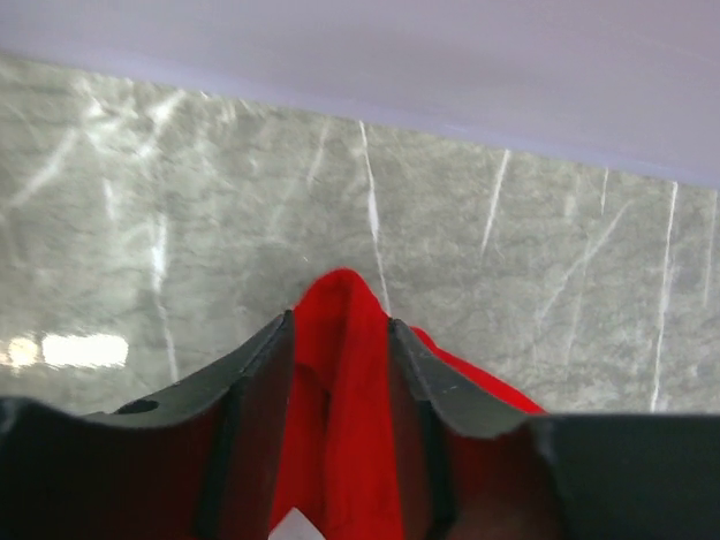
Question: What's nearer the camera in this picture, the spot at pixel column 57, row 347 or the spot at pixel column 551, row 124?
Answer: the spot at pixel column 57, row 347

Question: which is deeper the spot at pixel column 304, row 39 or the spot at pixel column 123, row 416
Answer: the spot at pixel column 304, row 39

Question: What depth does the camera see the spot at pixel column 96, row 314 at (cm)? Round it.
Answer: 17cm

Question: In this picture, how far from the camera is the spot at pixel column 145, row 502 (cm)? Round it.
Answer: 6cm

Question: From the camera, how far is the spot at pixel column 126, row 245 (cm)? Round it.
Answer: 18cm

